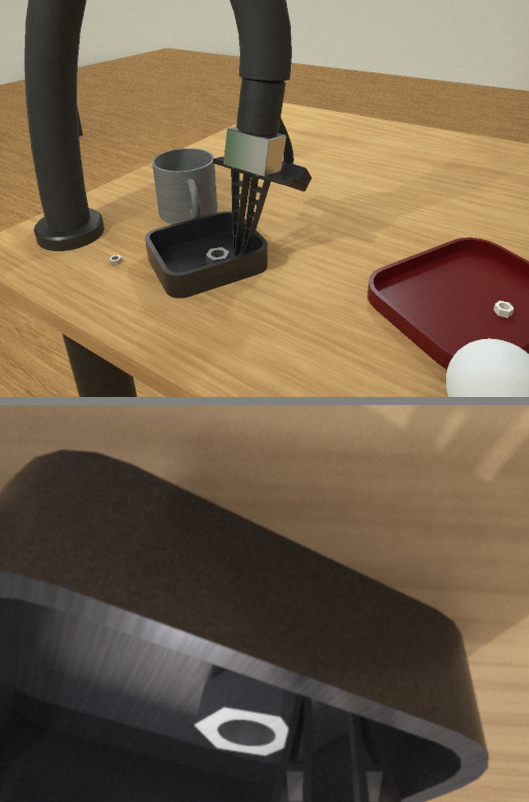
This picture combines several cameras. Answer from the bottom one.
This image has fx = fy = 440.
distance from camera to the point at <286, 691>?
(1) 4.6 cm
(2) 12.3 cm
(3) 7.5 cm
(2)
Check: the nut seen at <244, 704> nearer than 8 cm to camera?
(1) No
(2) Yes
(1)
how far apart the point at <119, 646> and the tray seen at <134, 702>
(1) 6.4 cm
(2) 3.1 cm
(2)
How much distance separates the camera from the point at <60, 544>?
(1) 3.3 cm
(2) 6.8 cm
(2)
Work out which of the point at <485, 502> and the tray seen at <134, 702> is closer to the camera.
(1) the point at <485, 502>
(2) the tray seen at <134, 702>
(1)
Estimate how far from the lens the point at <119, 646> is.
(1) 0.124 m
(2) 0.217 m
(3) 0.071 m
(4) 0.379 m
(1)
